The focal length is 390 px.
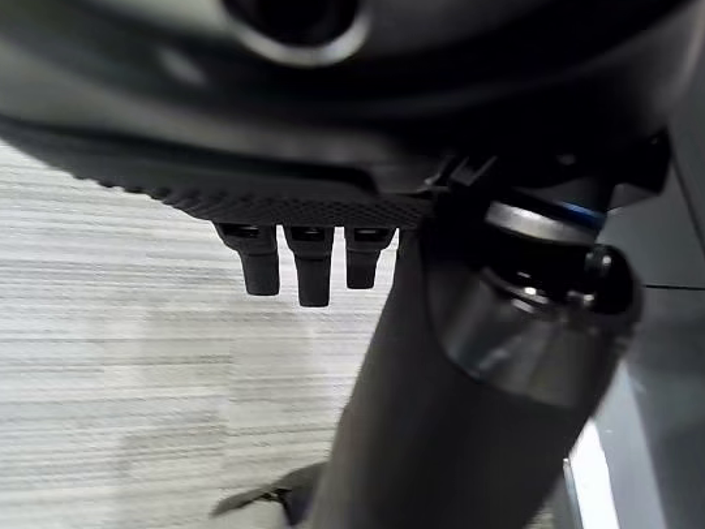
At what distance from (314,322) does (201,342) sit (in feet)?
0.531

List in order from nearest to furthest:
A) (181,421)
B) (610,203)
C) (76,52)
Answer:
(76,52), (610,203), (181,421)

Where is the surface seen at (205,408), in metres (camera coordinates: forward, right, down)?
(0.550, -0.201, 0.198)

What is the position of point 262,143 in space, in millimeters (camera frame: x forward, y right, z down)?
(65, -14, -19)

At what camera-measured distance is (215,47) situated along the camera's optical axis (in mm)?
54

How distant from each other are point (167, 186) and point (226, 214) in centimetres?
1.5

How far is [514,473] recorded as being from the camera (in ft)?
0.259

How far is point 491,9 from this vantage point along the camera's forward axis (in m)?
0.049

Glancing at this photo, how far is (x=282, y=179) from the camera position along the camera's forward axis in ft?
0.229

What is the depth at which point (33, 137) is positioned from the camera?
0.066 metres

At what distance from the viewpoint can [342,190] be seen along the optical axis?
0.227ft

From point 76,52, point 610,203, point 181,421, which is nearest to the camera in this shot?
point 76,52

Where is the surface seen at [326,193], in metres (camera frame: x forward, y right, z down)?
(0.071, -0.005, -0.013)

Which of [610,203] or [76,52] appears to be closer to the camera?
[76,52]

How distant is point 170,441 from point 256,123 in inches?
22.87

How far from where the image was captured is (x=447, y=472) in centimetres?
8.5

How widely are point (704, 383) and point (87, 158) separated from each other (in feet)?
2.396

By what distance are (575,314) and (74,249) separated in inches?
26.56

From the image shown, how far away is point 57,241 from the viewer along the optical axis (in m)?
0.583

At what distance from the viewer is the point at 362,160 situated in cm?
6.4

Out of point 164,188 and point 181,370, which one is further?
point 181,370

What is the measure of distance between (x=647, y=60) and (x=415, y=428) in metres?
0.078
